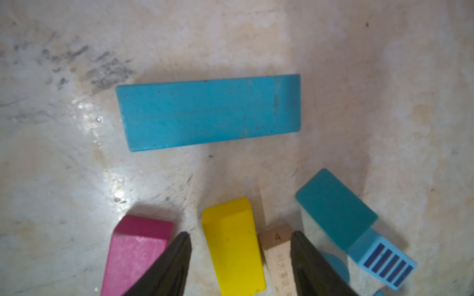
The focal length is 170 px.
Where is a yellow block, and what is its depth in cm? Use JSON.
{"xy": [227, 219], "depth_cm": 9.6}
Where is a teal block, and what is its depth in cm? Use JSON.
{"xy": [173, 114], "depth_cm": 8.0}
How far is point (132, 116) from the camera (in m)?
0.077
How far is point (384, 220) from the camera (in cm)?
14.4
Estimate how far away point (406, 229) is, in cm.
15.1
